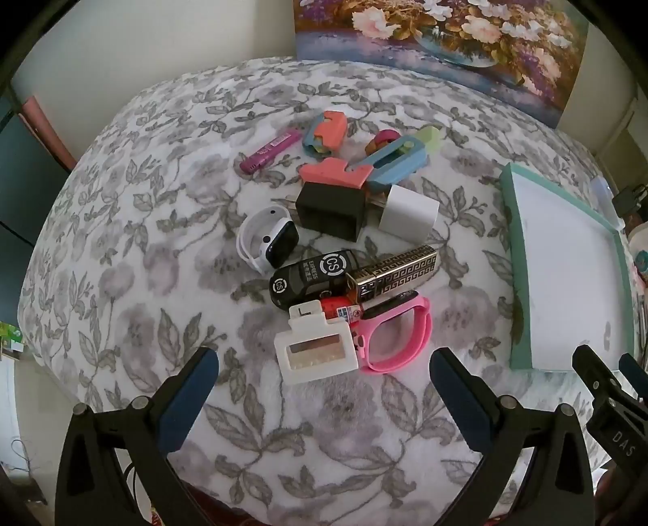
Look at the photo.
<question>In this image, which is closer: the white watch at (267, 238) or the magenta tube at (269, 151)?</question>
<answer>Should be the white watch.</answer>
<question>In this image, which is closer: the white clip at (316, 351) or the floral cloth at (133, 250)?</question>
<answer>Should be the white clip.</answer>
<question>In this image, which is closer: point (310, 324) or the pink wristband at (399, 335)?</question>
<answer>Should be point (310, 324).</answer>
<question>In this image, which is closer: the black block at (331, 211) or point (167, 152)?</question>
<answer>Should be the black block at (331, 211).</answer>
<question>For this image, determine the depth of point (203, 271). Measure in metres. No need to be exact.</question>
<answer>About 0.21m.</answer>
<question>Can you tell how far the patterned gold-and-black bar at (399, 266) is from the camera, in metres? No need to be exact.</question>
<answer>The depth is 0.17m.</answer>
